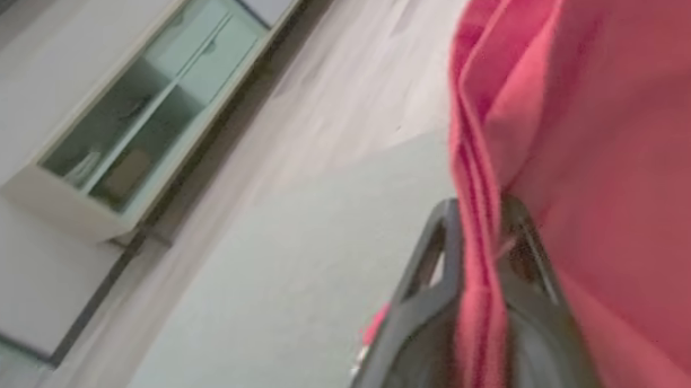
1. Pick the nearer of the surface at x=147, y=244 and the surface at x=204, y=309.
That's the surface at x=204, y=309.
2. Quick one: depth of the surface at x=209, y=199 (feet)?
Maybe 7.1 ft.
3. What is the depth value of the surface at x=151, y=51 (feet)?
Depth: 7.1 ft.
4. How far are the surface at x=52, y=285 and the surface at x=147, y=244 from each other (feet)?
approx 1.1 ft
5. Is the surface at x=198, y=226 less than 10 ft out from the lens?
Yep
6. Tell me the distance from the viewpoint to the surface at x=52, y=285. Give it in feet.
About 7.0 ft.
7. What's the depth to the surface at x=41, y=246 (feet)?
It's about 7.0 ft away.
